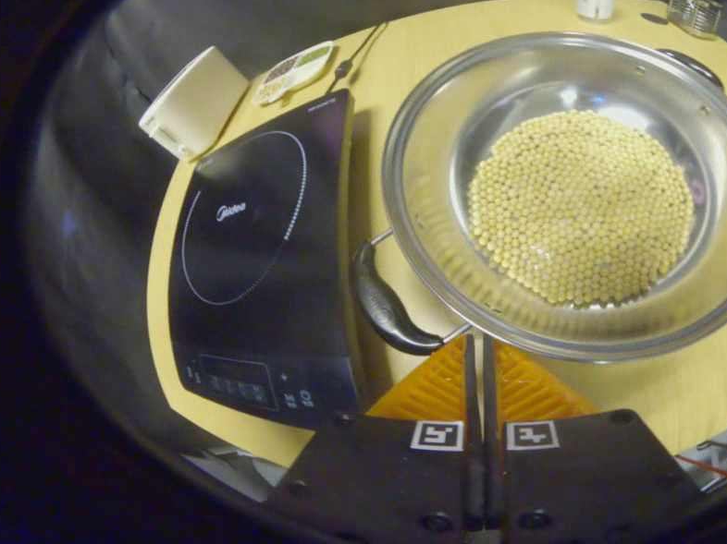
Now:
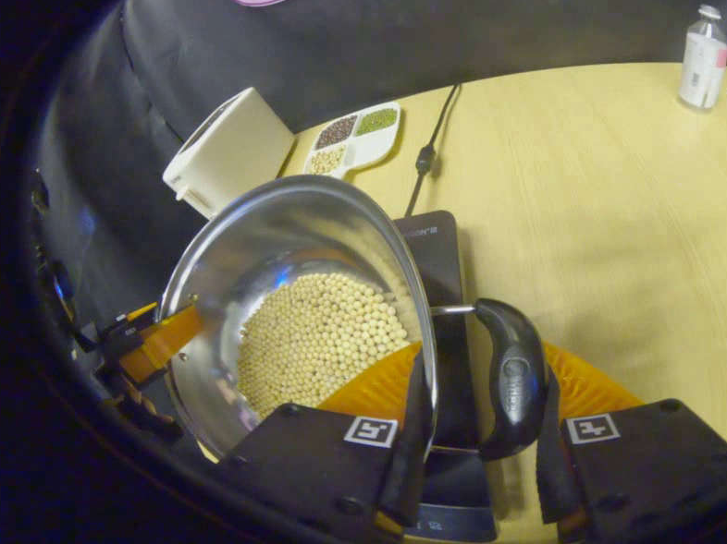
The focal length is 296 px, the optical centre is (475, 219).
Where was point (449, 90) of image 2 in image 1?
[374, 28]
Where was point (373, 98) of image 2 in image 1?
[313, 41]
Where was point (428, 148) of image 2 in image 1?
[347, 61]
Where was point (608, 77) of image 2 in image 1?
[514, 6]
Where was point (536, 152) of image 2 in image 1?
[433, 59]
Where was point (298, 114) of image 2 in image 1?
[251, 63]
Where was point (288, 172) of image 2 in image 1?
[241, 106]
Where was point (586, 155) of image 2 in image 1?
hidden
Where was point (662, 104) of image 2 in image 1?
[563, 21]
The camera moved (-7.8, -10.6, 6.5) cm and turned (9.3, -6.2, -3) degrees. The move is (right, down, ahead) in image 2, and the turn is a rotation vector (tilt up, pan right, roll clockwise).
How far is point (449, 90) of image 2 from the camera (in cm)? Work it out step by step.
In image 1: (374, 28)
Lens distortion: too large to triangulate
Depth ≈ 45.8 cm
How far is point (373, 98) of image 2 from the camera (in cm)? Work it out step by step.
In image 1: (313, 41)
Lens distortion: too large to triangulate
Depth ≈ 46.5 cm
